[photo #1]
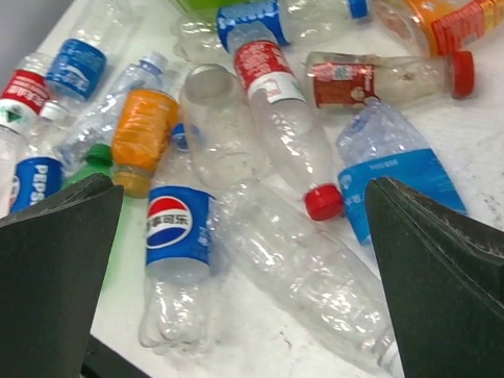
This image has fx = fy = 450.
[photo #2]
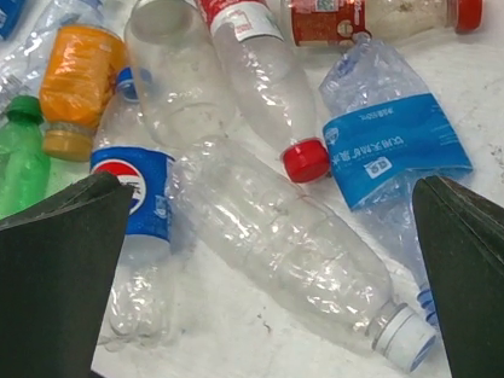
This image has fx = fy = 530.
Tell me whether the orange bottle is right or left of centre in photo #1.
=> Left
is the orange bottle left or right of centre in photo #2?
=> Left
